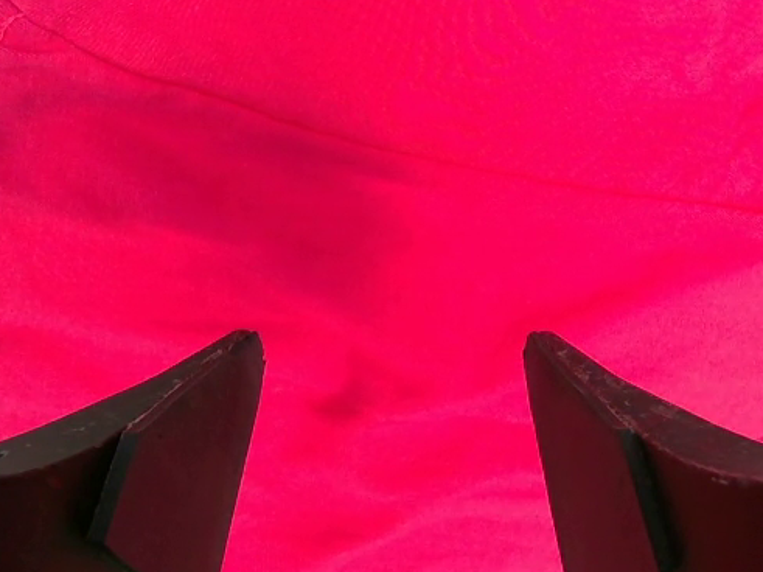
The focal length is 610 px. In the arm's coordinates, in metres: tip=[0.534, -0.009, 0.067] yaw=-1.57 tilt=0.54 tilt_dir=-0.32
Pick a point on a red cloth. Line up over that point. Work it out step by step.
Red cloth: at (397, 134)
Where the gripper would land: (379, 301)
Offset right in the image ≈ 0.006 m
Offset up in the image ≈ 0.047 m
Image right, in the arm's axes = (cos(yaw), sin(yaw)) = (cos(-1.57), sin(-1.57)) = (0.001, -1.000)
Image up, in the arm's axes = (-sin(yaw), cos(yaw)) = (1.000, 0.001)
Move = offset right × image right + offset up × image up = 0.006 × (0.001, -1.000) + 0.047 × (1.000, 0.001) = (0.047, -0.006) m
Goal = tip + move = (0.534, -0.009) + (0.047, -0.006) = (0.581, -0.015) m
Length of the move = √(0.047² + (-0.006)²) = 0.047 m
Lined up before the move (within 0.02 m)? 0.047 ≥ 0.02, so no
